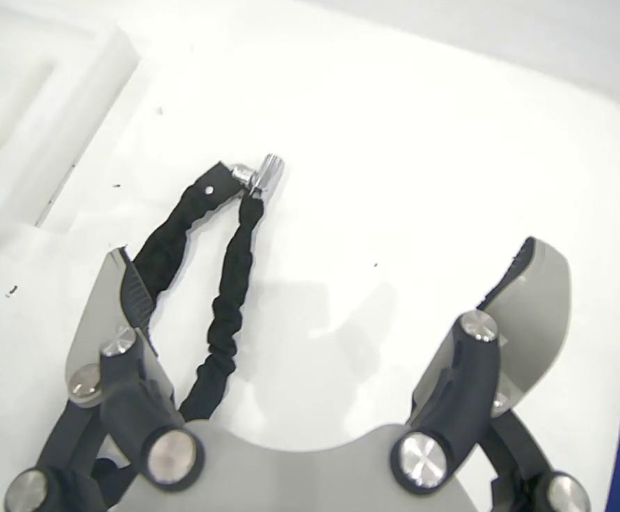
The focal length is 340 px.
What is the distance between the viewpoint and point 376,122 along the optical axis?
0.313m

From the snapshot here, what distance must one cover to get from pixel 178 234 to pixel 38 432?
18.6cm

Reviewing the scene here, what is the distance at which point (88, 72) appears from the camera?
28.1 cm

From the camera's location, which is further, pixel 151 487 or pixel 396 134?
pixel 396 134

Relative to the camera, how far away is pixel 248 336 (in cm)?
27.4

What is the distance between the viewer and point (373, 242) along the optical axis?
0.951ft

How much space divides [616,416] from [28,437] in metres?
0.471

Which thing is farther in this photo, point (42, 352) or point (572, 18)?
point (572, 18)

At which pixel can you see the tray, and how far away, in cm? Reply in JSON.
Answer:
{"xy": [107, 56], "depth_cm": 28.9}

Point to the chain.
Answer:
(225, 292)

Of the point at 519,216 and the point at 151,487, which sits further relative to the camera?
the point at 519,216

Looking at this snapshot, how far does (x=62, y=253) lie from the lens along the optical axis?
0.942 feet

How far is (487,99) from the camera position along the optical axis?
318 millimetres

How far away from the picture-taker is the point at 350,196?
11.74 inches

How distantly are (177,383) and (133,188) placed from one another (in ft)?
0.569

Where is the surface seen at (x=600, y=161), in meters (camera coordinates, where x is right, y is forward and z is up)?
(0.290, 0.307, 0.092)

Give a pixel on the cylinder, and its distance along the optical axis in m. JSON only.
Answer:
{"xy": [264, 174], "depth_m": 0.293}

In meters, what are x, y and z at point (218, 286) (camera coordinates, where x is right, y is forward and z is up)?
(-0.076, 0.281, -0.025)

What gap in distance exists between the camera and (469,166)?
304 millimetres

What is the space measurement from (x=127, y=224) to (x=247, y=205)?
11.0 centimetres
